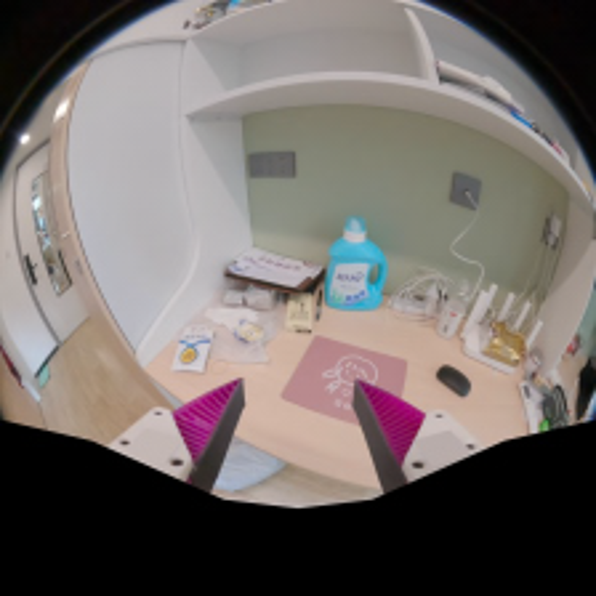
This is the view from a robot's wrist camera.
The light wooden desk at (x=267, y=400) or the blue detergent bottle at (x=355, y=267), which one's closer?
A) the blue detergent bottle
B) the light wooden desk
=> B
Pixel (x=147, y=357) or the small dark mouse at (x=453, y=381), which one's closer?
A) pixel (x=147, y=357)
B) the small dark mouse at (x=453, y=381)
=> B
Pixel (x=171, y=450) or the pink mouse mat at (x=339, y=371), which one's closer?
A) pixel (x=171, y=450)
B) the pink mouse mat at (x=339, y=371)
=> A
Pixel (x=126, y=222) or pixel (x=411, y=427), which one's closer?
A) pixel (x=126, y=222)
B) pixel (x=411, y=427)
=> B
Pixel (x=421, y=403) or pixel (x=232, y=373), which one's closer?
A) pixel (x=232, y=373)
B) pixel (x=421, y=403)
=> B
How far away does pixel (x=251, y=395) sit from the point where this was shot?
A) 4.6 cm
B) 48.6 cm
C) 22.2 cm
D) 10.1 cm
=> B
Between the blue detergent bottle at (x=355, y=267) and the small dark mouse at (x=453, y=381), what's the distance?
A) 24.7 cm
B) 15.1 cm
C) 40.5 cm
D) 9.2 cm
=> C
